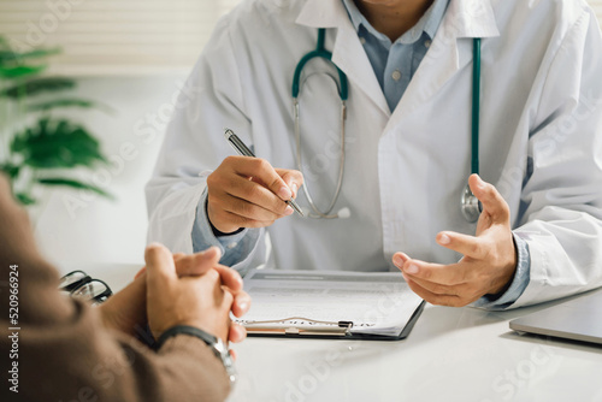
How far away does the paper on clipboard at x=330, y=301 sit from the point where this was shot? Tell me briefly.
1.22 meters, roughly.
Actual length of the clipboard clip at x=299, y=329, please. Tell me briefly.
Approximately 0.12 meters.
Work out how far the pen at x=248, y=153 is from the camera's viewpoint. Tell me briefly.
I'd estimate 1.32 meters.
